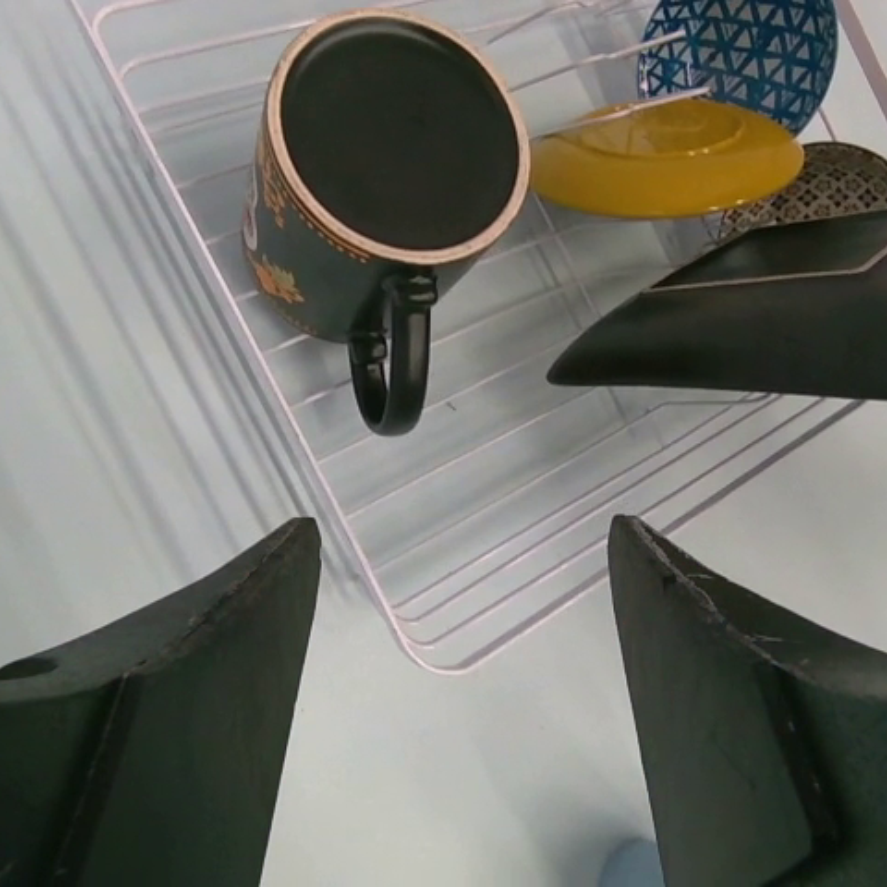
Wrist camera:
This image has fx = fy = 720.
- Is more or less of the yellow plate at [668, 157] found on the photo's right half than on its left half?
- More.
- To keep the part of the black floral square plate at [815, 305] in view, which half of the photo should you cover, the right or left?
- Left.
